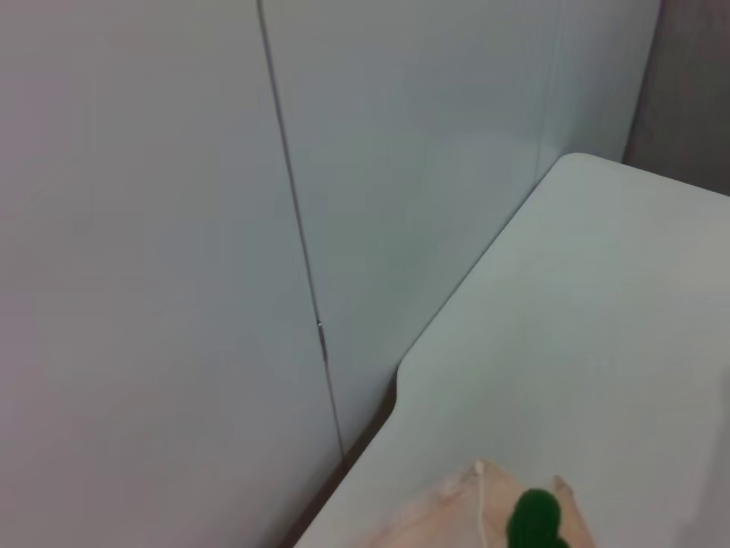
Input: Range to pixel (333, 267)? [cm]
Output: 48.1 centimeters
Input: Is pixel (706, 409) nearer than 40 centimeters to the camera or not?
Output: no
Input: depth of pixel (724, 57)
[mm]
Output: 964 millimeters
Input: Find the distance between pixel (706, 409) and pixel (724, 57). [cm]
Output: 59.7 centimeters
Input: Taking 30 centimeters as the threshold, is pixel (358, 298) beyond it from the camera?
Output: yes
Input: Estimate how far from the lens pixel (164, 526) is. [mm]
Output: 430 millimeters
